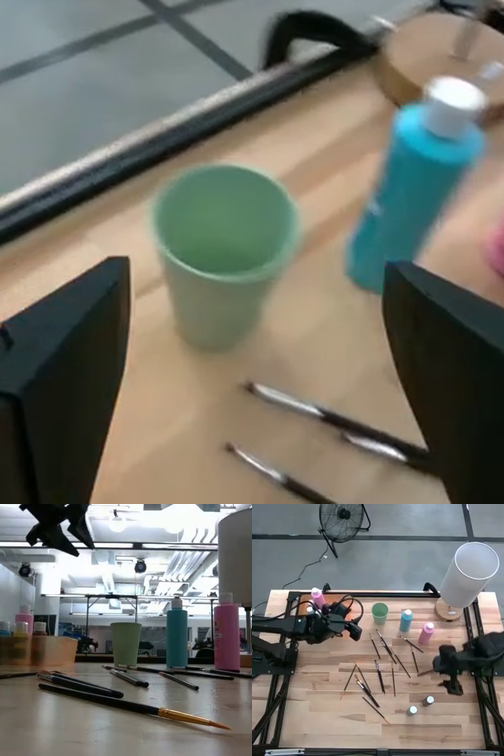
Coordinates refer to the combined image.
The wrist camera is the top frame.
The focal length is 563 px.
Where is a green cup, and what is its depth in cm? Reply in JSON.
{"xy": [222, 248], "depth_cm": 37.0}
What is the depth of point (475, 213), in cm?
46.1
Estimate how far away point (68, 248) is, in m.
0.419
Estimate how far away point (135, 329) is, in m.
0.378
